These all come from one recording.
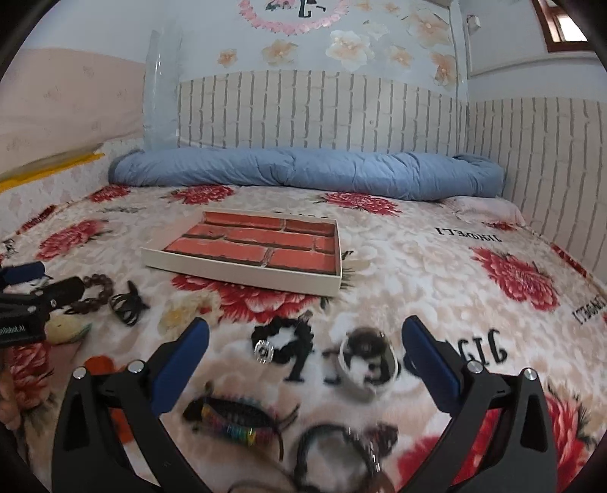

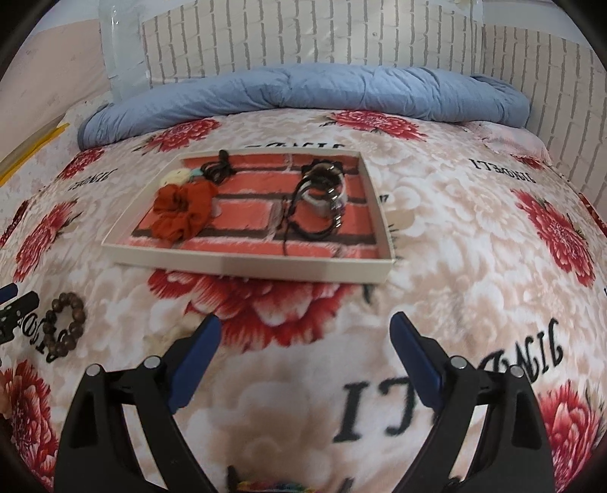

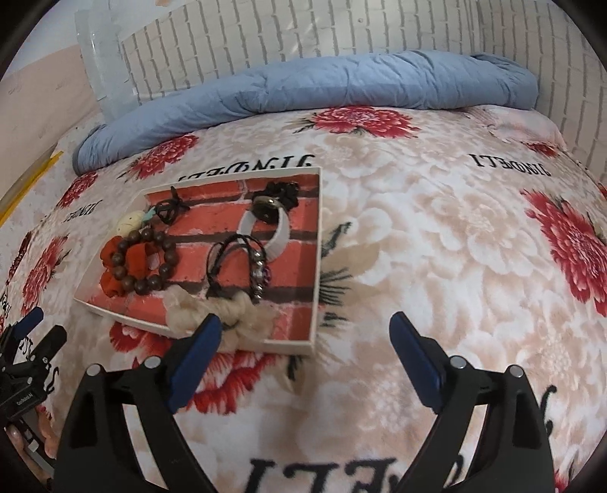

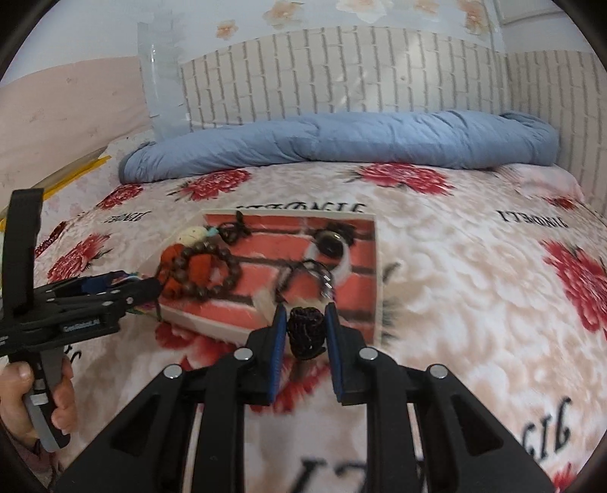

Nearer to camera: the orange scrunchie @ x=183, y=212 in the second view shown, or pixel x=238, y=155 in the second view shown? The orange scrunchie @ x=183, y=212 in the second view shown.
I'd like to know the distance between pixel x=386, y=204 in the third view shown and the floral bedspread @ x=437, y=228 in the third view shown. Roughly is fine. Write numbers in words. Seven centimetres.
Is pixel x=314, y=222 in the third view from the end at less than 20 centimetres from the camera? Nope.
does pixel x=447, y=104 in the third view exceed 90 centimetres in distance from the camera Nope.
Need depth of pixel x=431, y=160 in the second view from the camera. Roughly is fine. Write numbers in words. Forty centimetres.
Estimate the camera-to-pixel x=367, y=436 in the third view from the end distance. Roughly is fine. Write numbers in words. Twelve centimetres.
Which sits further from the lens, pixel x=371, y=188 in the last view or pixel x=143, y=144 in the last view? Pixel x=143, y=144 in the last view.
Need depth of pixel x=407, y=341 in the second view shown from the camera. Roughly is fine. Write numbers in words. Nine centimetres.
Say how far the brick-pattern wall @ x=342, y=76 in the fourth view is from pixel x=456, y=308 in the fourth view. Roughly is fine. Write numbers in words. One hundred twelve centimetres.
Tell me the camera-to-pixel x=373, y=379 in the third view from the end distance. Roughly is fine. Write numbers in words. Fifteen centimetres.
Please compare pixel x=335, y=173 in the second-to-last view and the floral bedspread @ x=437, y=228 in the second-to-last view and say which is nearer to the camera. The floral bedspread @ x=437, y=228 in the second-to-last view.
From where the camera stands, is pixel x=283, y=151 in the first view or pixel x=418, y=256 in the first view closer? Pixel x=418, y=256 in the first view.
